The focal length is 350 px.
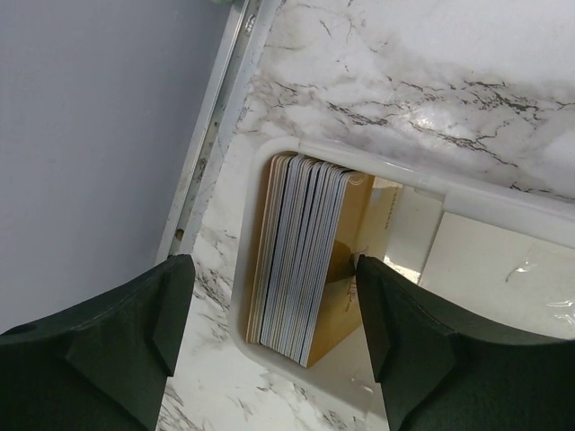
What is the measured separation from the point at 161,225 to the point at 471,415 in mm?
263

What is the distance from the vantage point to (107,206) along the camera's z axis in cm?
23.7

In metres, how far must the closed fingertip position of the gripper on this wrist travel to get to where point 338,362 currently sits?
0.052

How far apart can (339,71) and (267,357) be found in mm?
137

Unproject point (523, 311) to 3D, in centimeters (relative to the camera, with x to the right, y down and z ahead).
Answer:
(10.1, 4.0, 15.2)

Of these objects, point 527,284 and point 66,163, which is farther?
point 66,163

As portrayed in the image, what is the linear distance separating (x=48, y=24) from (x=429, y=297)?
0.186 metres

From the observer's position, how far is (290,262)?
0.138m

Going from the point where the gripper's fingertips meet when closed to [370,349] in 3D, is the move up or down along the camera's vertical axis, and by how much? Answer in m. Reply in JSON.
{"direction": "down", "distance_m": 0.029}

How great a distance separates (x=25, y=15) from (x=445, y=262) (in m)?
0.208

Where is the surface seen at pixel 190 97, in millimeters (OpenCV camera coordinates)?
(-69, -84, 241)

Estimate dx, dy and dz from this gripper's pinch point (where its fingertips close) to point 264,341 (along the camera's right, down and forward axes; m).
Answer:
(-0.005, 0.035, 0.005)

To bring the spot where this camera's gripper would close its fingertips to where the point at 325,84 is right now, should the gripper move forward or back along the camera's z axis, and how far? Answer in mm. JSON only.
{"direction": "forward", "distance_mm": 25}

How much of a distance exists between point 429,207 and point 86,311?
0.138 m

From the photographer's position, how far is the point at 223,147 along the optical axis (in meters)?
0.234

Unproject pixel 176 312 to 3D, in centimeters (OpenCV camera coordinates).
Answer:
(-4.1, 3.3, 12.5)

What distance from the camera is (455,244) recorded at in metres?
0.158

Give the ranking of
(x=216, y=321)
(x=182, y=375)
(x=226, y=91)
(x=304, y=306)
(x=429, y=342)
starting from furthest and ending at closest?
(x=182, y=375)
(x=216, y=321)
(x=226, y=91)
(x=304, y=306)
(x=429, y=342)

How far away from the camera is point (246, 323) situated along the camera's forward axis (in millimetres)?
155

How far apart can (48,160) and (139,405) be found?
149 mm

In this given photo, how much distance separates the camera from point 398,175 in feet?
0.364

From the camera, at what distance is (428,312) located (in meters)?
0.085

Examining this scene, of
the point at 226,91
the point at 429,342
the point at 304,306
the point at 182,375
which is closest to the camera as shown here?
the point at 429,342

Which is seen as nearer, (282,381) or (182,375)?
(282,381)

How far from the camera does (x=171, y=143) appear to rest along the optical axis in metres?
0.251

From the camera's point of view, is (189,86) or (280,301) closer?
(280,301)

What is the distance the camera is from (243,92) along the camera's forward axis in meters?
0.214
